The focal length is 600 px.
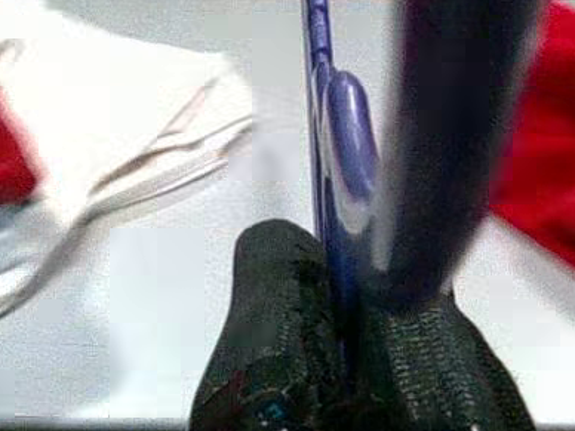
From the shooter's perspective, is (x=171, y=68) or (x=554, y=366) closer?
(x=554, y=366)

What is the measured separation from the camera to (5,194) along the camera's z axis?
0.235 metres

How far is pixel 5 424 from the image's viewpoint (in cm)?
22.6

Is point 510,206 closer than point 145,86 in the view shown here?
Yes

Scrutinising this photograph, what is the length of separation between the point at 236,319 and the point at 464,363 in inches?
1.05

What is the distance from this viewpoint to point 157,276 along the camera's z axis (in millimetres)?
293

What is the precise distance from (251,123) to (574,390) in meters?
0.276

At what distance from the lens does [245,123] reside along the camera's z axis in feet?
1.343

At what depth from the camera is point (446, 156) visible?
0.061 meters

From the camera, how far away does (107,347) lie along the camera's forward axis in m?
0.256

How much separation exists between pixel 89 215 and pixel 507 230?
8.90 inches

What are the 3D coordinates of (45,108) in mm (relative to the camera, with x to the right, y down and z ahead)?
(-138, -61, 338)

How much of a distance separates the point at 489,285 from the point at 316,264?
22.8 cm

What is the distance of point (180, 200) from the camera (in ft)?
1.150

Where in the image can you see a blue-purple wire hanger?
(347, 131)

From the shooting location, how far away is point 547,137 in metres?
0.346

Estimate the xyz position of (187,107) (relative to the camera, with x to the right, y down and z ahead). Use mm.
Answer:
(-68, -74, 405)
